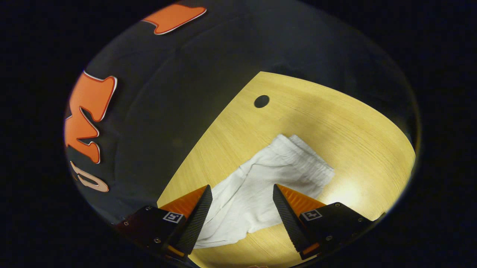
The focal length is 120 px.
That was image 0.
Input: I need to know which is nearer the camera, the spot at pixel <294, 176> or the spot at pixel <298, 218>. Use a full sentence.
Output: Looking at the spot at pixel <294, 176> and the spot at pixel <298, 218>, the camera sits closer to the spot at pixel <298, 218>.
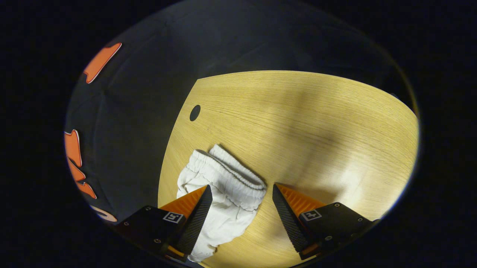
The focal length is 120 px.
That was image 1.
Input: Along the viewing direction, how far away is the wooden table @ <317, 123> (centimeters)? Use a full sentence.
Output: From the viewpoint of this photo, the wooden table @ <317, 123> is 14.9 cm away.
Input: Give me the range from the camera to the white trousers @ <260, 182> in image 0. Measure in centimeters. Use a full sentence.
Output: The distance from the camera to the white trousers @ <260, 182> in image 0 is 26.6 cm.
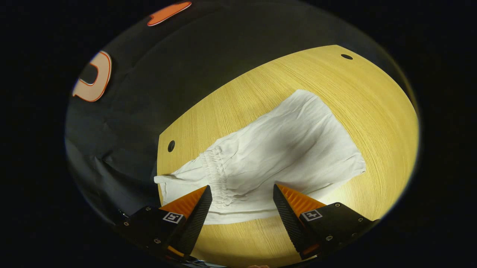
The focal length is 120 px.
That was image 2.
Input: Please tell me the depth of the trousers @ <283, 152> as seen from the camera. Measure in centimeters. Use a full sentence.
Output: In this image, the depth of the trousers @ <283, 152> is roughly 19.1 cm.
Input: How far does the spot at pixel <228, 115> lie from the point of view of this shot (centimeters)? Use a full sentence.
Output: The camera is separated from the spot at pixel <228, 115> by 35.6 cm.
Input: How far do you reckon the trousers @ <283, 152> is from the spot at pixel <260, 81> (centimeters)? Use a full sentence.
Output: The actual distance between the trousers @ <283, 152> and the spot at pixel <260, 81> is close to 28.6 cm.
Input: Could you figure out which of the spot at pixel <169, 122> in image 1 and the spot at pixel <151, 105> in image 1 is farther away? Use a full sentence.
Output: Ranking the spot at pixel <169, 122> in image 1 and the spot at pixel <151, 105> in image 1 by depth, the farther comes out as the spot at pixel <169, 122> in image 1.
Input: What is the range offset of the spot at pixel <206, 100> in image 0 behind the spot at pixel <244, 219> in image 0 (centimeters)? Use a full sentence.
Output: Seen from the camera, the spot at pixel <206, 100> in image 0 lies further off than the spot at pixel <244, 219> in image 0 by about 20.7 cm.
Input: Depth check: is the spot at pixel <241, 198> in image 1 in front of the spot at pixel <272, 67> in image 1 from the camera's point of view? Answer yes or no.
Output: Yes.
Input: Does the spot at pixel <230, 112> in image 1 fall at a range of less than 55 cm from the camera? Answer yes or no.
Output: Yes.
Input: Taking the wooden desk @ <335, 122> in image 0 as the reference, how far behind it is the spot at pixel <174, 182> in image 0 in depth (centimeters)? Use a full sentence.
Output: The depth of the spot at pixel <174, 182> in image 0 exceeds that of the wooden desk @ <335, 122> in image 0 by 28.8 cm.
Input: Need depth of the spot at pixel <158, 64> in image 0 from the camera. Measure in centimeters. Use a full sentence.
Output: The depth at the spot at pixel <158, 64> in image 0 is 24.3 cm.
